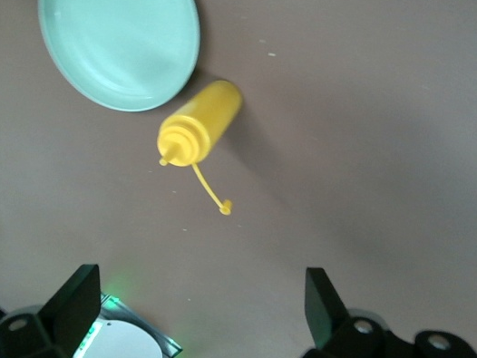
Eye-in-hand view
Right now, the yellow mustard bottle at 199,123 is 16.5cm from the gripper tips.
Relative to the end effector, the mint-green plate at 118,20 falls on the left.
The gripper-frame vertical offset from the gripper line to the mint-green plate at 118,20 comes out to 18.1cm up.
Along the tool axis, the mint-green plate at 118,20 sits beyond the tool tip by 28.0cm.
